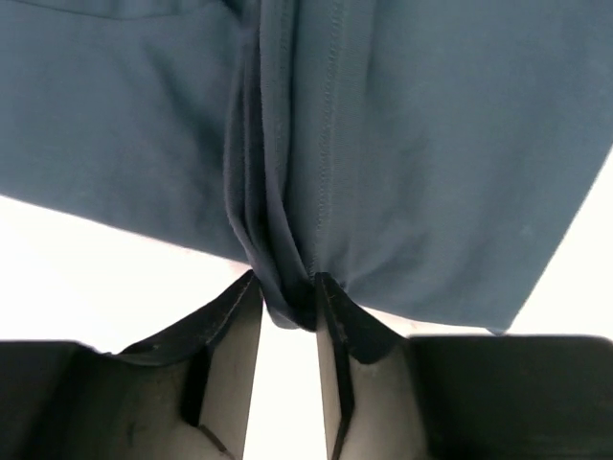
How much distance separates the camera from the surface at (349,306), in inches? 4.1 in
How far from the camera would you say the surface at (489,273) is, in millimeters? 193 mm
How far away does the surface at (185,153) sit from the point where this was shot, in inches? 6.5 in
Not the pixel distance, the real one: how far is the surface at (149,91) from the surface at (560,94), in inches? 7.0 in
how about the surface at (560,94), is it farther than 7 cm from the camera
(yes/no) Yes
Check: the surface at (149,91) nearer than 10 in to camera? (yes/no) Yes
